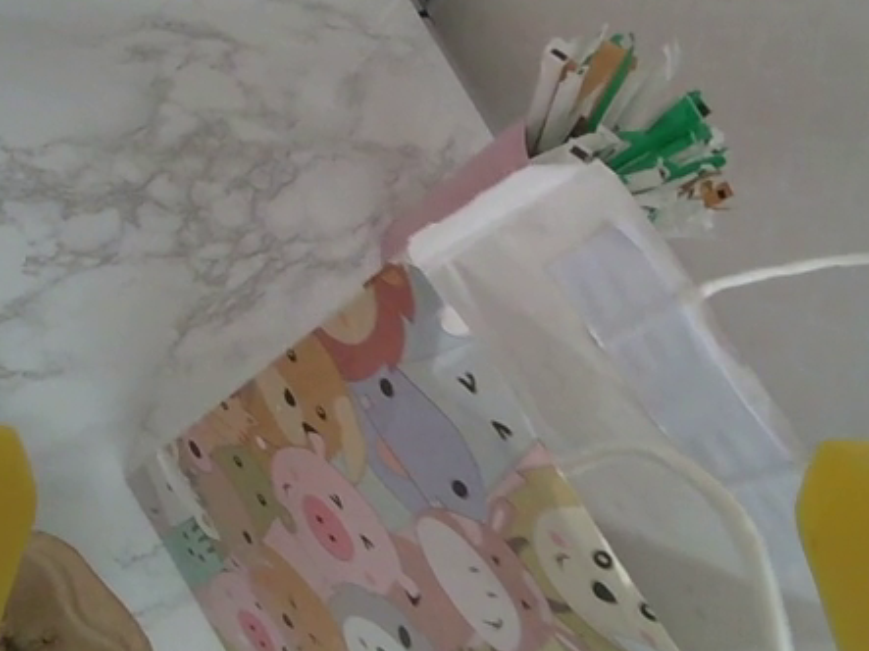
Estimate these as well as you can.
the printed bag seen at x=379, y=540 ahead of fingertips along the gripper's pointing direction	10.7cm.
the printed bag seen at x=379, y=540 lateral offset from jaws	1.3cm left.
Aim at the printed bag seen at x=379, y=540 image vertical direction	Down.
